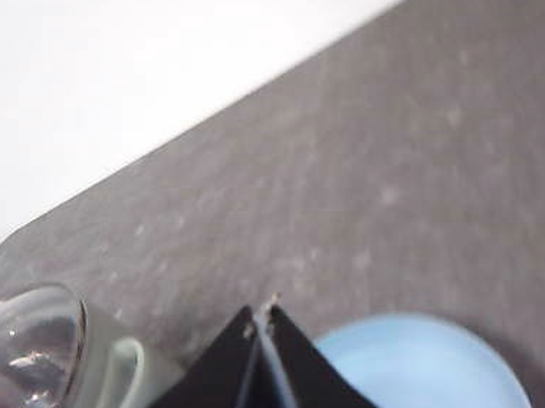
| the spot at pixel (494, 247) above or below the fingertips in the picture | above |
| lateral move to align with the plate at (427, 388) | right: 95 millimeters |
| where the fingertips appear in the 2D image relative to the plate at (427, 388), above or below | above |
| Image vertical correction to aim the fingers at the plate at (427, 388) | down |
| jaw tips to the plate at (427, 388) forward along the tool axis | 189 millimeters |
